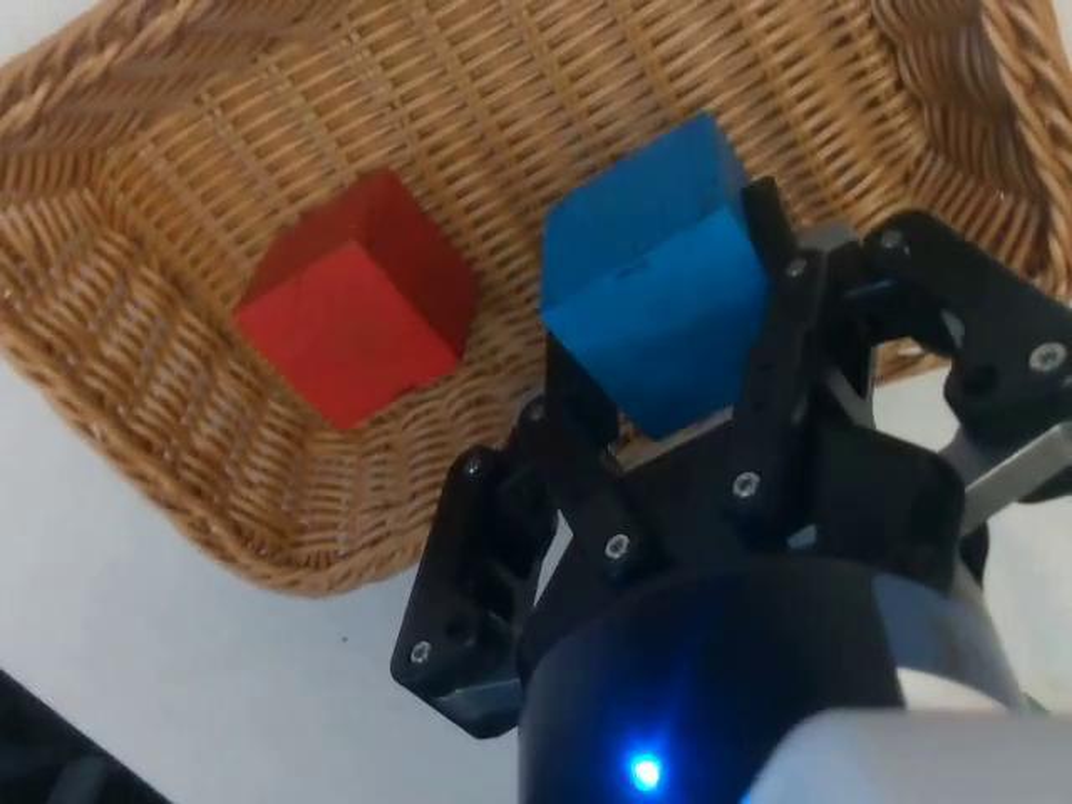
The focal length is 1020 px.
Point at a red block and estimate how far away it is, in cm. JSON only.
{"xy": [359, 302], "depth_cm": 28.7}
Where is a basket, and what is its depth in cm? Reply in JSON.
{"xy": [173, 129], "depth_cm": 32.0}
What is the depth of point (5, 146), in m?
0.285
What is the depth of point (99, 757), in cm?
161.5
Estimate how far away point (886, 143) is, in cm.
30.3
